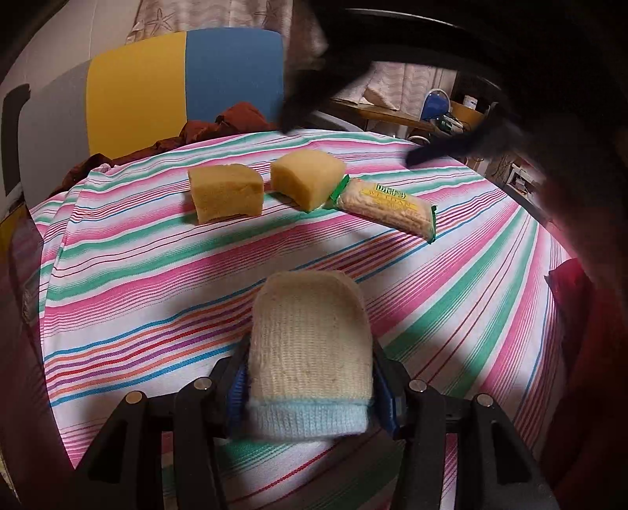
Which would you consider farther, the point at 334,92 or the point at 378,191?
the point at 378,191

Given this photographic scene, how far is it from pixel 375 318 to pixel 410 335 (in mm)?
25

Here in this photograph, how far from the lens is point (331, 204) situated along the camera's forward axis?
0.232 metres

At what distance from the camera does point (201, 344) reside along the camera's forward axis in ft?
0.386

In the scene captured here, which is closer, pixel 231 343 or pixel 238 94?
pixel 231 343

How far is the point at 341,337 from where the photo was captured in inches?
3.57

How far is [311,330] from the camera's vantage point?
0.298ft

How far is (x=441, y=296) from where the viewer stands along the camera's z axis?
6.49 inches

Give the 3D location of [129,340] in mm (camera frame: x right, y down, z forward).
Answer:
(-103, 38, 108)

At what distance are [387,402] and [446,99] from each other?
2188 millimetres

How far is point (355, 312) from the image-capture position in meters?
0.100

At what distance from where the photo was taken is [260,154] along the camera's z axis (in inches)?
12.05

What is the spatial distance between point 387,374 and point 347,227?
15.3cm

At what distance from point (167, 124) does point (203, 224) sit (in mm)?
738

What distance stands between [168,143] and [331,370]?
2.483ft

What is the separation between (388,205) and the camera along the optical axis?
21.8 centimetres

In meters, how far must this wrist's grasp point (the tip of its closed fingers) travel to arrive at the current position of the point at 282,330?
0.043

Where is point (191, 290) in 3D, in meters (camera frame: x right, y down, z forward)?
(-0.075, 0.010, 0.141)

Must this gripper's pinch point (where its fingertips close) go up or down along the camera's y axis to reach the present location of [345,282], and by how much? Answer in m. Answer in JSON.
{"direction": "up", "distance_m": 0.031}

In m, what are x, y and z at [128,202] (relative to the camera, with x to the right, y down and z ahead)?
(-0.193, -0.078, 0.198)

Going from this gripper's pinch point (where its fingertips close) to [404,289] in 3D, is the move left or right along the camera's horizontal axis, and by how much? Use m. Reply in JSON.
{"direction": "right", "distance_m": 0.070}

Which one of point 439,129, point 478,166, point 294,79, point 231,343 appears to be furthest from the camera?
point 478,166

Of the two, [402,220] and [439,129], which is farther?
[439,129]

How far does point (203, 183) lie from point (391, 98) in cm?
143.1

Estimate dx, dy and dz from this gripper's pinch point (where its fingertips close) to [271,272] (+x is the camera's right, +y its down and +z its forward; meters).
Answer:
(-0.024, -0.036, 0.030)

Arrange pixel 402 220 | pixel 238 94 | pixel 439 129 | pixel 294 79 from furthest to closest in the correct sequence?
pixel 439 129 > pixel 238 94 > pixel 402 220 > pixel 294 79

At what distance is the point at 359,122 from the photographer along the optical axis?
2.520 ft
